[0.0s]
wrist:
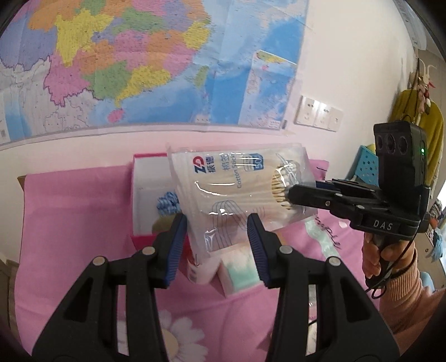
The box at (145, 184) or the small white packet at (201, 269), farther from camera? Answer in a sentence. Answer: Measured from the camera, the farther of the box at (145, 184) and the small white packet at (201, 269) is the box.
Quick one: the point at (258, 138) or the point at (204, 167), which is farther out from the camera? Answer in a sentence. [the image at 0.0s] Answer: Depth comparison of the point at (204, 167) and the point at (258, 138): the farther is the point at (258, 138).
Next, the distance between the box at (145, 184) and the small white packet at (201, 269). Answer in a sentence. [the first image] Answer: The direct distance between the box at (145, 184) and the small white packet at (201, 269) works out to 9 inches.
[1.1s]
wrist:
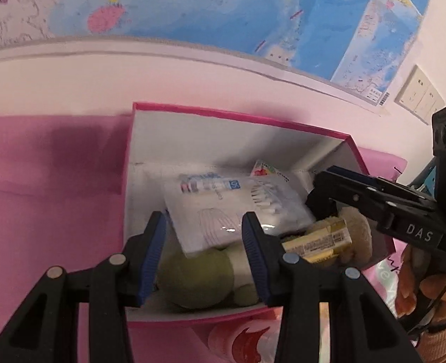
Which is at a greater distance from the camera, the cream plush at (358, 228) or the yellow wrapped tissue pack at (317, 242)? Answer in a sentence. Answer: In this photo, of the cream plush at (358, 228) and the yellow wrapped tissue pack at (317, 242), the more distant one is the cream plush.
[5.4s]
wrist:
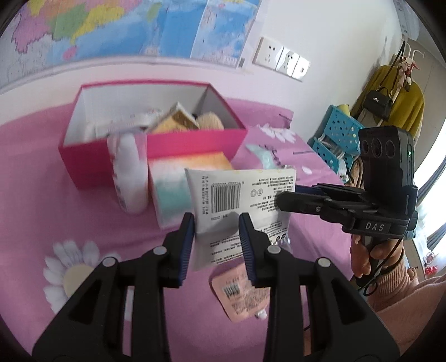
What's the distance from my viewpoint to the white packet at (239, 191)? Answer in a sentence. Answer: The photo places the white packet at (239, 191) at a depth of 5 inches.
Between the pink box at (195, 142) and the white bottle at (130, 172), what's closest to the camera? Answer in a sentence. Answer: In the comparison between the pink box at (195, 142) and the white bottle at (130, 172), the closer to the camera is the white bottle.
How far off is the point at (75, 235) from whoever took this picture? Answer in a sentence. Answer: The estimated depth of the point at (75, 235) from the camera is 6 inches.
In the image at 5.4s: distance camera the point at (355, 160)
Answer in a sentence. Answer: The distance from the camera to the point at (355, 160) is 35 inches.
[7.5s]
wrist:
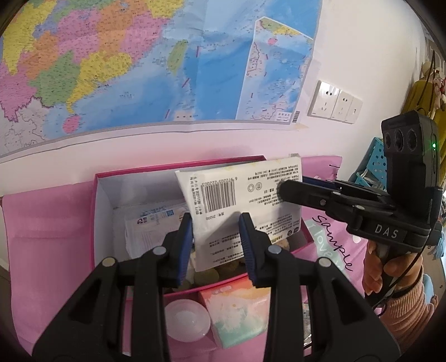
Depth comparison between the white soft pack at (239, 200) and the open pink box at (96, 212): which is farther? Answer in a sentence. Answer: Checking the white soft pack at (239, 200) against the open pink box at (96, 212), the farther from the camera turns out to be the open pink box.
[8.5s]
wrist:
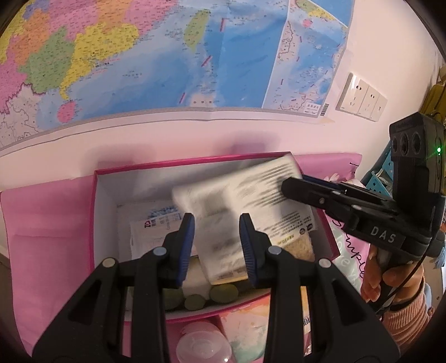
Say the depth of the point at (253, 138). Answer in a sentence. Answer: Seen from the camera, the point at (253, 138) lies at a depth of 11 inches.
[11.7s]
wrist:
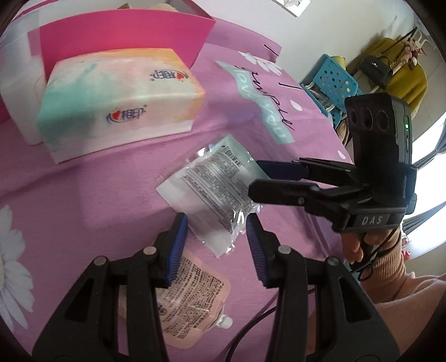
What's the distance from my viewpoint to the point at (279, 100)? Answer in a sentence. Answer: By my estimate, the point at (279, 100) is 11 inches from the camera.
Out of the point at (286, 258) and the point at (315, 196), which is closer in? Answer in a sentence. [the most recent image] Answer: Between the point at (286, 258) and the point at (315, 196), the lens is nearest to the point at (286, 258).
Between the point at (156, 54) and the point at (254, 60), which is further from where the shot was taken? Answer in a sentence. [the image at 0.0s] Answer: Of the point at (254, 60) and the point at (156, 54), the camera is farther from the point at (254, 60).
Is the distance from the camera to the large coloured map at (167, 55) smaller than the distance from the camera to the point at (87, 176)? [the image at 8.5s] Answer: yep
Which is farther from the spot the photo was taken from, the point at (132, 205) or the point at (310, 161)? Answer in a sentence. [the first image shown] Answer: Of the point at (132, 205) and the point at (310, 161), the one farther from the camera is the point at (310, 161).
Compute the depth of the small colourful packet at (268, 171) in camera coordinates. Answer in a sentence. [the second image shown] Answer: The depth at the small colourful packet at (268, 171) is 10 inches.
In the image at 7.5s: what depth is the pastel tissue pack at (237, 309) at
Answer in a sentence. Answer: The distance between the lens and the pastel tissue pack at (237, 309) is 6 inches.
